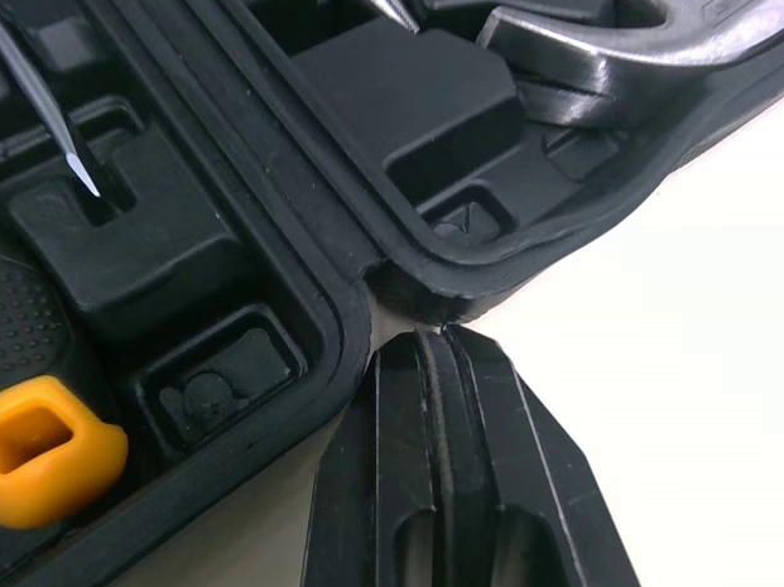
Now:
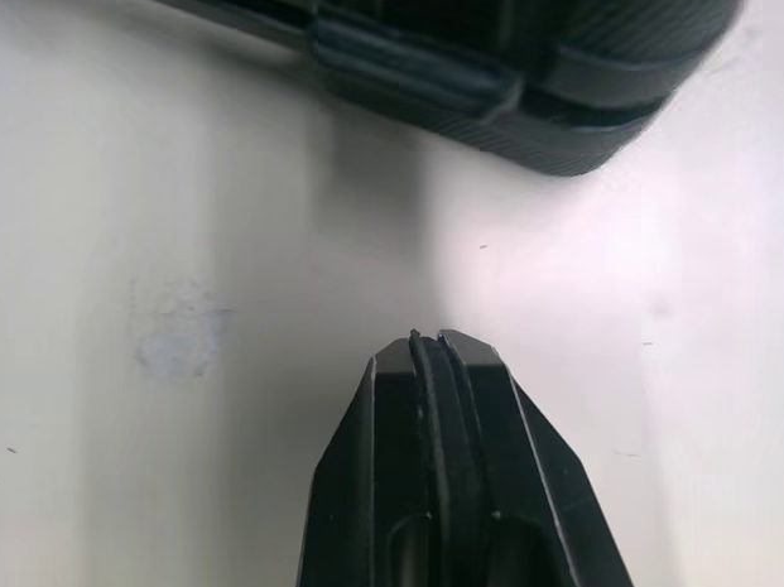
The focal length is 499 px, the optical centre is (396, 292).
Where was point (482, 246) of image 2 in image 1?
out of view
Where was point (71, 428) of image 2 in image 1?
out of view
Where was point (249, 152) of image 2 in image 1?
out of view
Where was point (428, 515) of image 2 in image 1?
on the gripper
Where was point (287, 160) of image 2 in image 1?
out of view
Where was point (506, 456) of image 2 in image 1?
on the gripper
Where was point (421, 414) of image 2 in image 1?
on the gripper
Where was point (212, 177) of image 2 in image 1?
out of view
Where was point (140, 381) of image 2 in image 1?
out of view
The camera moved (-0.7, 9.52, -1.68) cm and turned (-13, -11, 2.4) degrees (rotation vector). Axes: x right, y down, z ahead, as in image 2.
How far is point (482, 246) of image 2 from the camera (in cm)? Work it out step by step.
Match in image 1: out of view, so can't triangulate
Estimated depth ≈ 10.6 cm
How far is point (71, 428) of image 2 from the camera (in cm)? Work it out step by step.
Match in image 1: out of view, so can't triangulate
Estimated depth ≈ 11.1 cm
